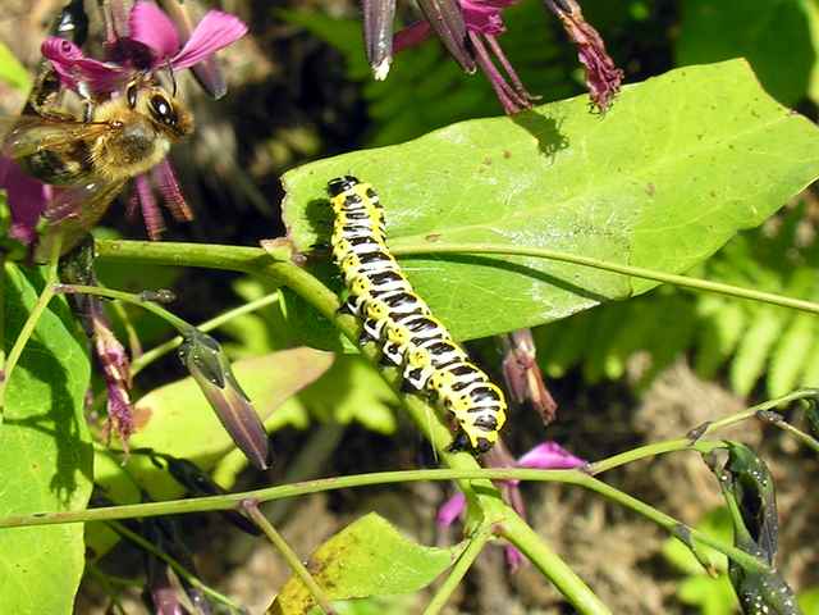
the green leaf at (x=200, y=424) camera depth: 21.3 centimeters
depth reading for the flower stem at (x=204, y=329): 20.1 centimeters
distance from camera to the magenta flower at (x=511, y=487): 20.3 centimeters
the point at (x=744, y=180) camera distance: 19.2 centimeters
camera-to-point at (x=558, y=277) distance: 18.9 centimeters
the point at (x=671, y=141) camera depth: 19.4 centimeters
